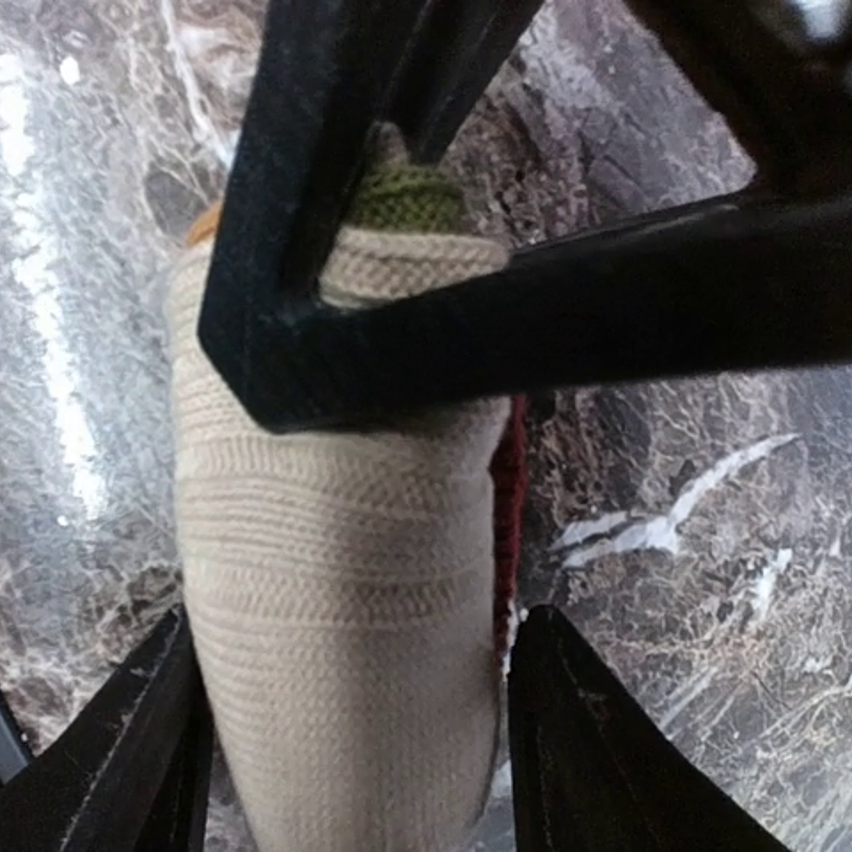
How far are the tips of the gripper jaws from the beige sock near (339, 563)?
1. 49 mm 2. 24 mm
2
